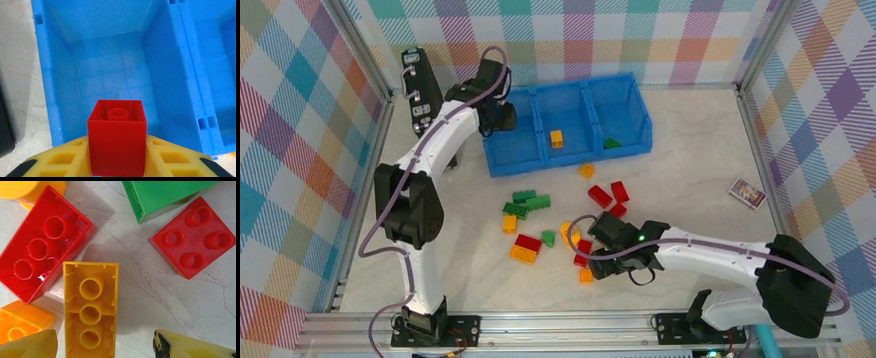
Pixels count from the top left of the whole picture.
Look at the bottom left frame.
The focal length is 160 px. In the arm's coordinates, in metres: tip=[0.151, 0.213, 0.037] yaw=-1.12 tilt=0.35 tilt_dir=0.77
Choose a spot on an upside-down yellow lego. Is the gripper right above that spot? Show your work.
Upside-down yellow lego: at (91, 311)
Where the gripper would land: (107, 328)
Error right in the picture ≈ -0.010 m
Error up in the picture ≈ 0.011 m
Picture right, in the arm's axes = (cos(yaw), sin(yaw)) = (cos(-1.12), sin(-1.12)) = (0.436, -0.900)
Picture up, in the arm's axes = (-sin(yaw), cos(yaw)) = (0.900, 0.436)
Move = error right · picture right + error up · picture up = -0.010 · (0.436, -0.900) + 0.011 · (0.900, 0.436) = (0.006, 0.014) m
Target = tip + move = (0.151, 0.213) + (0.006, 0.014) = (0.157, 0.227) m
Distance to move = √(0.006² + 0.014²) = 0.015 m
Lined up (within 0.02 m)? 0.015 < 0.02, so yes
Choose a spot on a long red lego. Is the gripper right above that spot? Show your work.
Long red lego: at (40, 247)
Where the gripper would land: (107, 328)
Error right in the picture ≈ -0.040 m
Error up in the picture ≈ 0.052 m
Picture right, in the arm's axes = (cos(yaw), sin(yaw)) = (cos(-1.12), sin(-1.12)) = (0.436, -0.900)
Picture up, in the arm's axes = (-sin(yaw), cos(yaw)) = (0.900, 0.436)
Move = error right · picture right + error up · picture up = -0.040 · (0.436, -0.900) + 0.052 · (0.900, 0.436) = (0.029, 0.059) m
Target = tip + move = (0.151, 0.213) + (0.029, 0.059) = (0.180, 0.272) m
Distance to move = √(0.029² + 0.059²) = 0.066 m
Lined up (within 0.02 m)? 0.066 ≥ 0.02, so no
